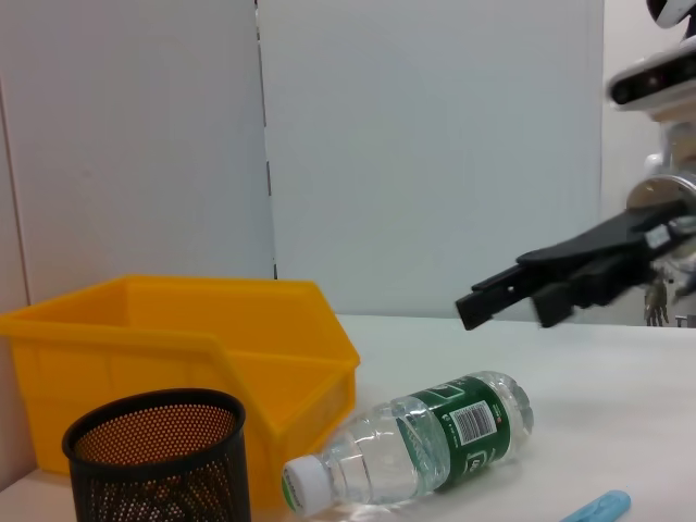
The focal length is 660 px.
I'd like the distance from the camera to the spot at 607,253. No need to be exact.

38 centimetres

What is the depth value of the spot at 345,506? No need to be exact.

42 centimetres

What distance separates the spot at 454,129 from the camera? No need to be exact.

78 centimetres

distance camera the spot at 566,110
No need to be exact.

74 centimetres

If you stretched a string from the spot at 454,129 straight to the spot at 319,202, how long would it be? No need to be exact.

19 centimetres

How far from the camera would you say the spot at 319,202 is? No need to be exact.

85 centimetres

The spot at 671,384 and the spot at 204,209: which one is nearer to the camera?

The spot at 671,384

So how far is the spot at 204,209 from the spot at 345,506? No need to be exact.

40 centimetres

